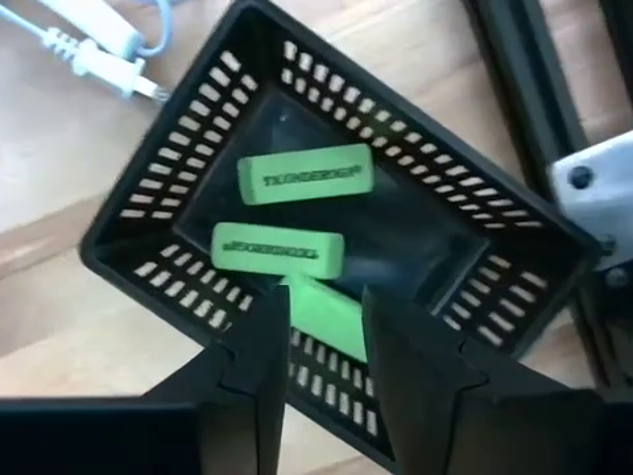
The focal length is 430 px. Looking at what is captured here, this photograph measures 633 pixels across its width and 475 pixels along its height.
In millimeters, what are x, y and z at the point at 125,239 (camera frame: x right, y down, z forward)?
(-76, 1, 167)

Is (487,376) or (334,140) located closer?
(487,376)

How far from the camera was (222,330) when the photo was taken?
166 millimetres

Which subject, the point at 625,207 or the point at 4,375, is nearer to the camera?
the point at 625,207

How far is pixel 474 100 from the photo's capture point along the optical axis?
199mm

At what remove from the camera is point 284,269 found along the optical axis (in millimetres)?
195

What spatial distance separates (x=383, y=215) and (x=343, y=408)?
0.087 meters

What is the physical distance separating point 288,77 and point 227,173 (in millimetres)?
51

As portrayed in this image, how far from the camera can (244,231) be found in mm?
193

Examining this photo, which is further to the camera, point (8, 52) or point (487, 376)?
point (8, 52)

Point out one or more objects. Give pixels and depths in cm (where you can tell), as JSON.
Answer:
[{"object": "green eraser", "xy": [323, 314], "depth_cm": 19.5}, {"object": "black mesh basket", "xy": [177, 145]}]

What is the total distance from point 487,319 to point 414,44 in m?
0.124

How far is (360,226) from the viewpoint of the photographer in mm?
205

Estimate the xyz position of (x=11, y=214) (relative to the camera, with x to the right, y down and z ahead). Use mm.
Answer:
(-152, -11, 205)

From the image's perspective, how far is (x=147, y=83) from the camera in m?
0.177

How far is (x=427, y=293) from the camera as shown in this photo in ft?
0.688

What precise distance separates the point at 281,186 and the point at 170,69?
7.6 centimetres

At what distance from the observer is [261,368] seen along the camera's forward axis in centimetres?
6.6
